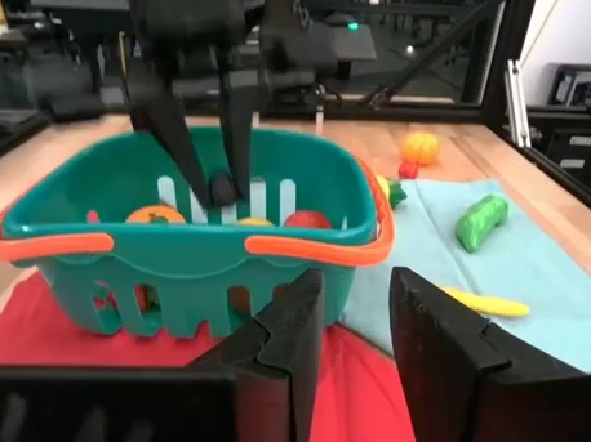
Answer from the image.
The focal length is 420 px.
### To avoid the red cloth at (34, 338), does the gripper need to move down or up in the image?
up

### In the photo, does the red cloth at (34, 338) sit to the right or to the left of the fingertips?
left

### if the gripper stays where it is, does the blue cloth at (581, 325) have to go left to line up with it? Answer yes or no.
Yes.

